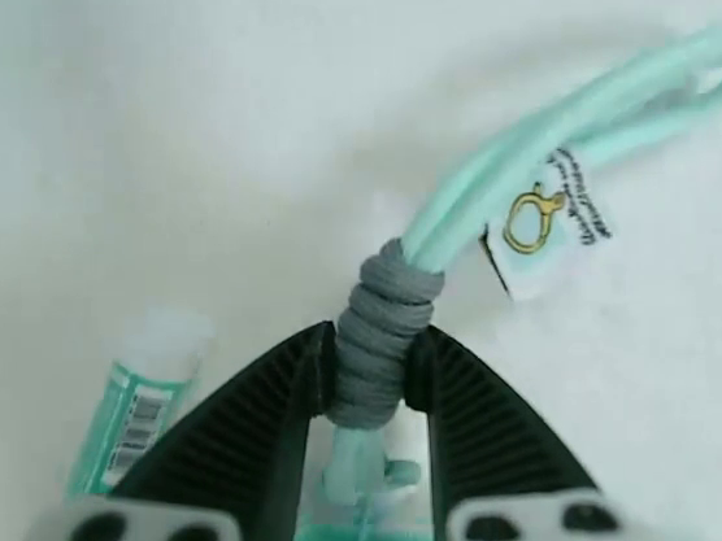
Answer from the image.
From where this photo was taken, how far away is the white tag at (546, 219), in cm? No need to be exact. It's about 14 cm away.
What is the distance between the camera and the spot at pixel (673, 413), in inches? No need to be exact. I'd estimate 6 in.
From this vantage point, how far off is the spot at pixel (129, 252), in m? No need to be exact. Looks like 0.17 m.
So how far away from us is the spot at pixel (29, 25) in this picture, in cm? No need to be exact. About 17 cm.
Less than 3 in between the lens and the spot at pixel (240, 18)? No
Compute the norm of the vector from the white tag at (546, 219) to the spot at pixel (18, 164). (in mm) It comes to 150 mm.
